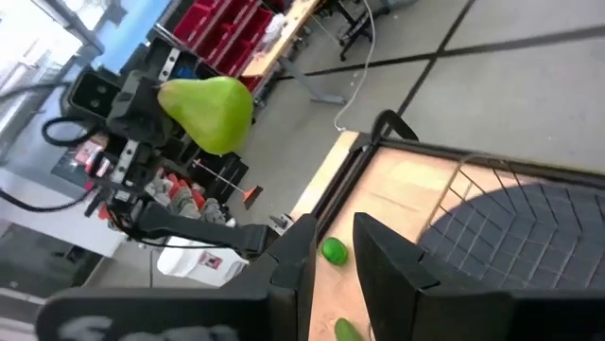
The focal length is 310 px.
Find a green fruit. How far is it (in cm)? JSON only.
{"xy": [335, 252], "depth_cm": 62.0}
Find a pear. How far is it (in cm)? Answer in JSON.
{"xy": [209, 104], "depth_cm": 27.3}
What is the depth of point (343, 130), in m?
2.523
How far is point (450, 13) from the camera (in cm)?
226.0
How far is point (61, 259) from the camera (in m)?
4.841
